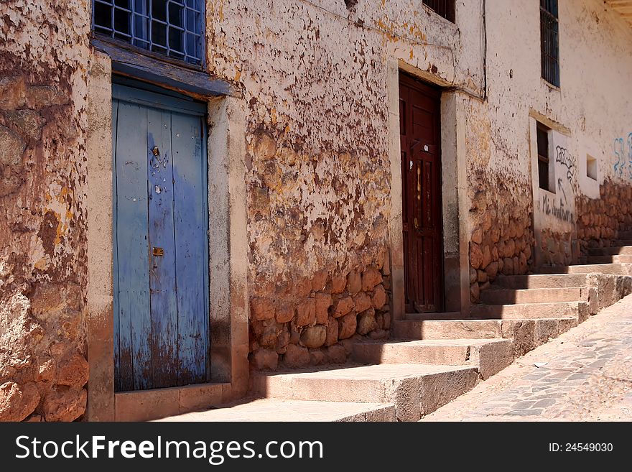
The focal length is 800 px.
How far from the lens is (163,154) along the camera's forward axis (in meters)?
5.61

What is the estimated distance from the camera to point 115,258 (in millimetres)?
5172

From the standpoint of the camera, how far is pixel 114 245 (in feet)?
17.0

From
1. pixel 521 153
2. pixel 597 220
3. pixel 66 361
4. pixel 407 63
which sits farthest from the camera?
pixel 597 220

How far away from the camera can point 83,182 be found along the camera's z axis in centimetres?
471

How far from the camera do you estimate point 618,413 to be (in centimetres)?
524

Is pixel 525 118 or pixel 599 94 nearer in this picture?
pixel 525 118

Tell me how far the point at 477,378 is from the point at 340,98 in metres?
2.63

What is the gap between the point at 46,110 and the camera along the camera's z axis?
4.51 metres

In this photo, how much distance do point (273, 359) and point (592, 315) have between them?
3.52 meters

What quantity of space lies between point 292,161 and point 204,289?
1.29 meters

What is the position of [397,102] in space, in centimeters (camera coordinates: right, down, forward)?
(79, -130, 779)

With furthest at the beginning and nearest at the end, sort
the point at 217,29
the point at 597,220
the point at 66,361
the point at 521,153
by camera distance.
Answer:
the point at 597,220, the point at 521,153, the point at 217,29, the point at 66,361

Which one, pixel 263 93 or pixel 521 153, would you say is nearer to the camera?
pixel 263 93

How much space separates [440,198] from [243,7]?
3.63 metres

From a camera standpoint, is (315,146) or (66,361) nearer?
(66,361)

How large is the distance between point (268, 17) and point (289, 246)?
70.2 inches

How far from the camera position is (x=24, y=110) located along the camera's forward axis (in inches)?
173

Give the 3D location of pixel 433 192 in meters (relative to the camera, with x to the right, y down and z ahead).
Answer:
(1.28, -0.47, 8.72)

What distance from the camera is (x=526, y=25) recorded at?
1052 centimetres

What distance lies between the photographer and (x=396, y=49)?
7.78 meters

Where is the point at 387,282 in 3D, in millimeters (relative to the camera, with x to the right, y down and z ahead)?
(668, 436, 7480)

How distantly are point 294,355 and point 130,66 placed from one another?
2.55 metres
